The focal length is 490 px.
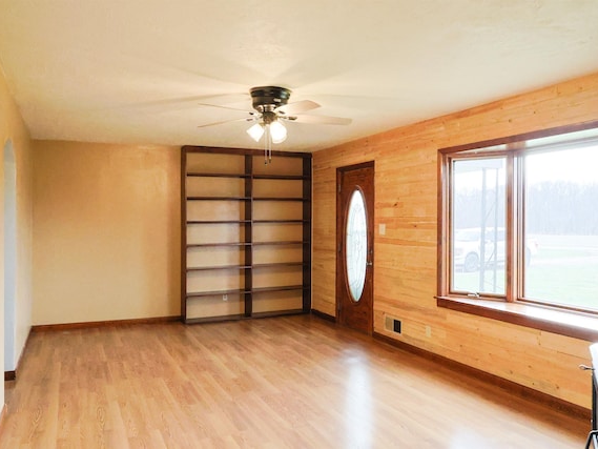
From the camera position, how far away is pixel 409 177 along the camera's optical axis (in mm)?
5365

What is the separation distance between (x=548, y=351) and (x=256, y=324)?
400 centimetres

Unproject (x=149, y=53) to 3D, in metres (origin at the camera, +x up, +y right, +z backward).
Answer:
(1.05, -0.91, -2.99)

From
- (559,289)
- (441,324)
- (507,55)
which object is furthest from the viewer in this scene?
(441,324)

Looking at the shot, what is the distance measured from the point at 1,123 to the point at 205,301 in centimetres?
414

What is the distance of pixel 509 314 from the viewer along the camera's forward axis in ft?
13.5

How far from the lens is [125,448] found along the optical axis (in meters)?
3.12

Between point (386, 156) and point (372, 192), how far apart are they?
61cm

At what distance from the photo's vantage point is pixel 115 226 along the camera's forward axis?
677 centimetres

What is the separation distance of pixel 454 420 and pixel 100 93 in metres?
3.71

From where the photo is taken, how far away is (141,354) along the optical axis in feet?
17.4

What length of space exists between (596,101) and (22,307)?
5.66 metres

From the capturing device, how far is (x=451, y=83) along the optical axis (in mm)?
3697

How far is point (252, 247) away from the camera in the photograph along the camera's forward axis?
7.33 metres

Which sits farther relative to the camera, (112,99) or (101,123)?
(101,123)

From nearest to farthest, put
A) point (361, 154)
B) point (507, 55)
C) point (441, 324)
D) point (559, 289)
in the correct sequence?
point (507, 55) → point (559, 289) → point (441, 324) → point (361, 154)

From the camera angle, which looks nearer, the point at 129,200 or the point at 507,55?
the point at 507,55

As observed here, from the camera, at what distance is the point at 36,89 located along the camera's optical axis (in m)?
3.87

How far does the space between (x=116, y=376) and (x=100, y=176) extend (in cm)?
313

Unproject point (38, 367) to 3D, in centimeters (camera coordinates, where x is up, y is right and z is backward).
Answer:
(-141, -258, -483)

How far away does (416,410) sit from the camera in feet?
12.2

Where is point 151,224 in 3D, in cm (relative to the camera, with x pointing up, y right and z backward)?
(0, -210, -696)
